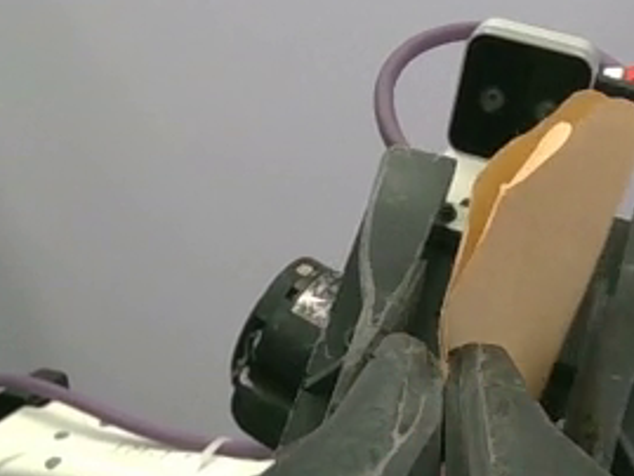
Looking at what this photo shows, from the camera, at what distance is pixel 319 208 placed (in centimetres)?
72.0

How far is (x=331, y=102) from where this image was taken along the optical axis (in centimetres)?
69.9

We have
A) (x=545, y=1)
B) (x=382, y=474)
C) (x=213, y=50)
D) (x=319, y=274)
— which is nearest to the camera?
(x=382, y=474)

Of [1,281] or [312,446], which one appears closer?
[312,446]

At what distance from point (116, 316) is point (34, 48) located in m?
0.196

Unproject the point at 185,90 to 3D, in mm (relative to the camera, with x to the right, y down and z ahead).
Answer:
(-87, -100, 713)

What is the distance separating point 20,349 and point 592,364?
0.611m

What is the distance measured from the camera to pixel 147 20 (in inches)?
27.75

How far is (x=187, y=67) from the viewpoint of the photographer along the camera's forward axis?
709 millimetres

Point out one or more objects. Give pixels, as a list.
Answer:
- filter (550, 227)

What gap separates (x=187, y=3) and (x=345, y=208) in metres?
0.173

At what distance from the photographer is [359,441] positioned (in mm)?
104

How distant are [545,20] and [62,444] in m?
0.402

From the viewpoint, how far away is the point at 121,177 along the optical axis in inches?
29.01

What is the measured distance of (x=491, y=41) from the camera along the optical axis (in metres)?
0.321

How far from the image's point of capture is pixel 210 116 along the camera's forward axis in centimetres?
71.5

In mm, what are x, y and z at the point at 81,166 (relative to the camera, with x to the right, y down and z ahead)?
(-161, -50, 739)
